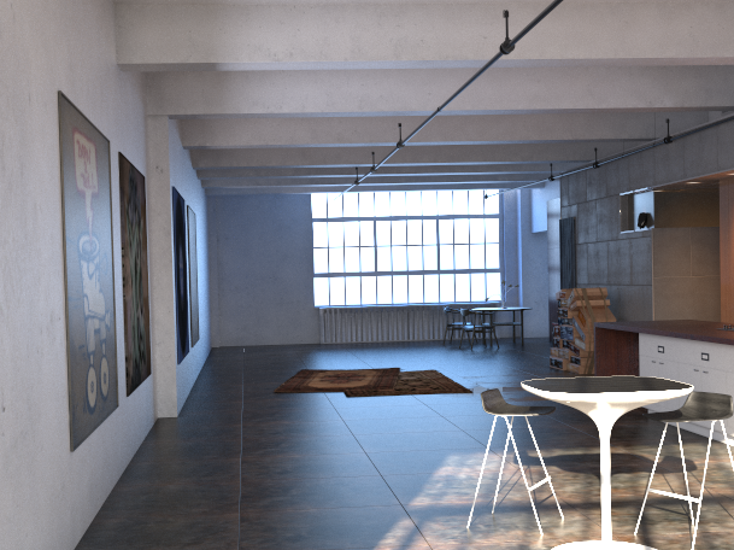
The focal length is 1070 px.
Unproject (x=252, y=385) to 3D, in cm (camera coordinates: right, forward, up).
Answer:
(-170, 1573, -164)

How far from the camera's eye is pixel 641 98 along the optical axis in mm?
12787

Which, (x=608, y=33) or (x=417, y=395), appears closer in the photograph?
(x=608, y=33)

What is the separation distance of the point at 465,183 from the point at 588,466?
52.8ft

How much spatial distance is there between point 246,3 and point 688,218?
8586 millimetres

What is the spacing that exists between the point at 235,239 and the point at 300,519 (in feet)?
61.4

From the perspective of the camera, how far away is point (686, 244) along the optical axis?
1537cm

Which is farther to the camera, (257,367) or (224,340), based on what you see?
(224,340)

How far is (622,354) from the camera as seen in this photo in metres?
12.5

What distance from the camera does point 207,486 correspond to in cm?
804

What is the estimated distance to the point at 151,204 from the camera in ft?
40.1

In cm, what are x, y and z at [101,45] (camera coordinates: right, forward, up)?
(-206, 828, 178)

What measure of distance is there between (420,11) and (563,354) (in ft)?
28.6

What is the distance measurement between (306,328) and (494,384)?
35.6 feet

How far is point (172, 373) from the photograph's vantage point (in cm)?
1224

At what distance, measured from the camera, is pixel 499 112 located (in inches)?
505

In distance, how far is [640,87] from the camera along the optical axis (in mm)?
12786

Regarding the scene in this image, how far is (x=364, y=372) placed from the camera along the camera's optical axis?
17.0 metres

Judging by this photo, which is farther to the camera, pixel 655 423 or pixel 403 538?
pixel 655 423

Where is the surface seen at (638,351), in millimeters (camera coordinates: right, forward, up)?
(3156, 12515, -895)

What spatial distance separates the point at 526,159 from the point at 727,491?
455 inches

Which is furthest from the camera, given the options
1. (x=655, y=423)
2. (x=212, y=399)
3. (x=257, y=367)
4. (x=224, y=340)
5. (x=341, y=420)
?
(x=224, y=340)

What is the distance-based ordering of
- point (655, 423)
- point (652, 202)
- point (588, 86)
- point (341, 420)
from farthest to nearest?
point (652, 202) → point (588, 86) → point (341, 420) → point (655, 423)
